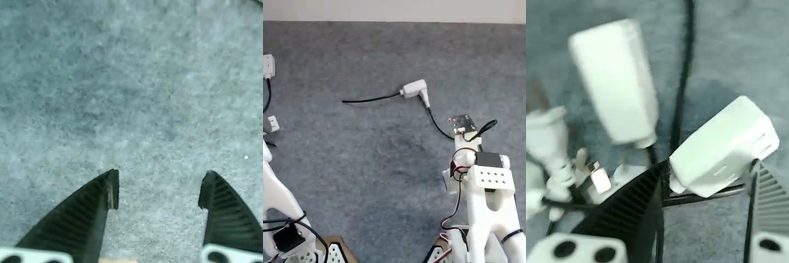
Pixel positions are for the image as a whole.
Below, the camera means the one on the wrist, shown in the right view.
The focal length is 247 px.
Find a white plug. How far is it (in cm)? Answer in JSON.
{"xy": [538, 120], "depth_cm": 10.3}
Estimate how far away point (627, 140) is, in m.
0.11
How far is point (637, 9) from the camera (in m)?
0.11
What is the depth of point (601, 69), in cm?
9.4
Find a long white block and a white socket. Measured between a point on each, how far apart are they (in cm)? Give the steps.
Long white block: at (615, 81), depth ≈ 9.6 cm
White socket: at (722, 148), depth ≈ 10.3 cm
Gap in the image plane ≈ 5.0 cm
Depth gap = 10.3 - 9.6 = 0.7 cm
Total distance = √(gap in the image plane² + depth gap²) = √(5.0² + 0.7²) = 5.0 cm
